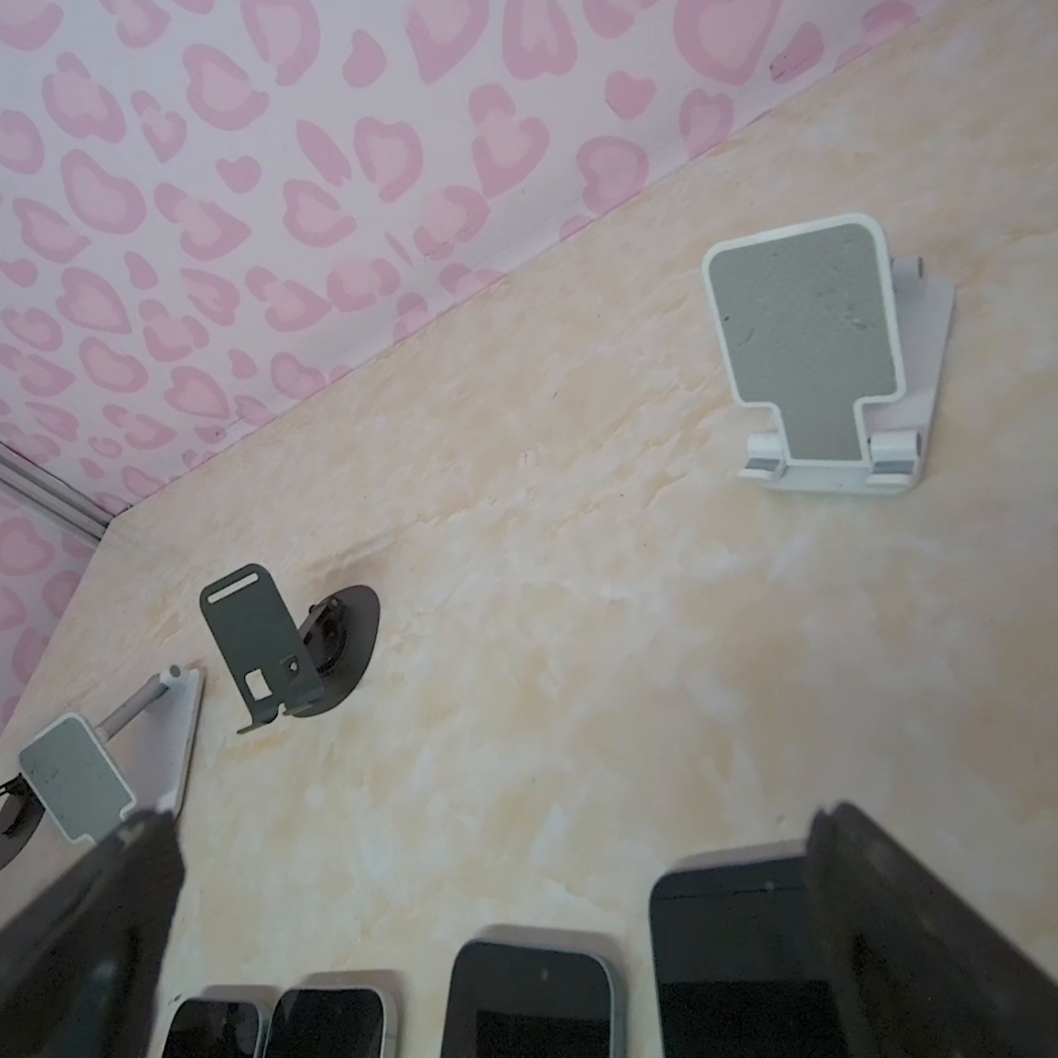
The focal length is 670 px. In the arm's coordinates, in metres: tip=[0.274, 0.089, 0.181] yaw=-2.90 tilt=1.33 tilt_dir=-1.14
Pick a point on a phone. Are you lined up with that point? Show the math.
Phone: at (330, 1010)
Going straight down, the gripper lands at: (841, 1024)
Gap right in the image ~ -0.199 m
Gap up in the image ~ 0.020 m
Image right, in the arm's axes = (cos(yaw), sin(yaw)) = (cos(-2.90), sin(-2.90)) = (-0.971, -0.239)
Image up, in the arm's axes = (-sin(yaw), cos(yaw)) = (0.239, -0.971)
Move = gap right * image right + gap up * image up = -0.199 * (-0.971, -0.239) + 0.020 * (0.239, -0.971) = (0.198, 0.028) m
Goal = tip + move = (0.274, 0.089) + (0.198, 0.028) = (0.472, 0.117) m
Distance to move = sqrt(0.198**2 + 0.028**2) = 0.200 m
Lined up (within 0.02 m)? 0.200 >= 0.02, so no
